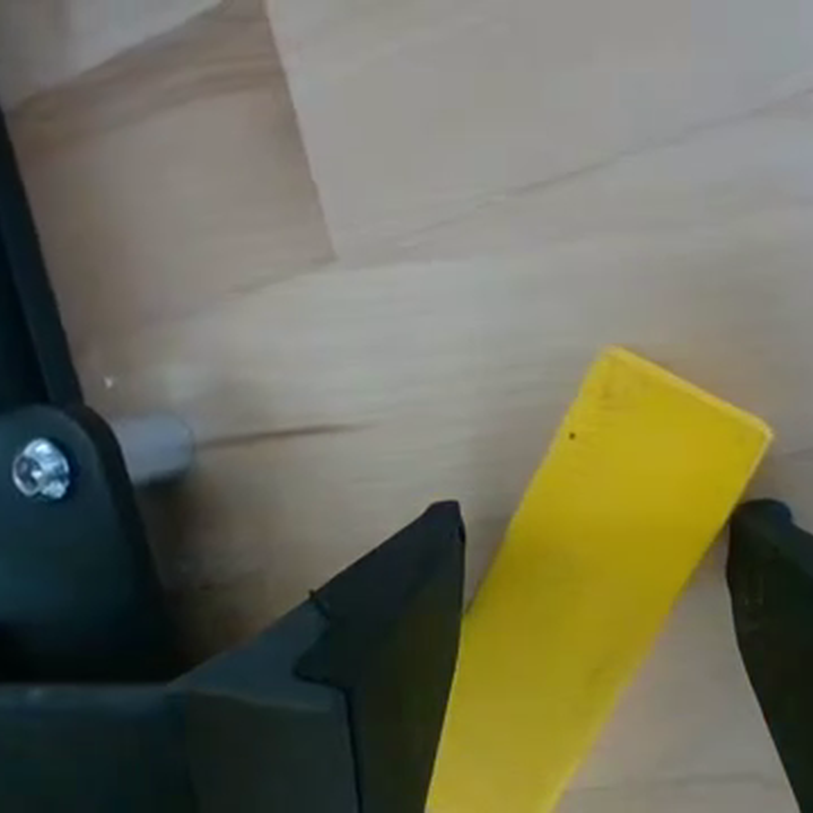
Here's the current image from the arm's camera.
1. move needed by the fingertips to reach the long yellow block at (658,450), gripper frame
(Unit: centimeters)
0.8 centimetres right, 1.9 centimetres up and 1.2 centimetres back
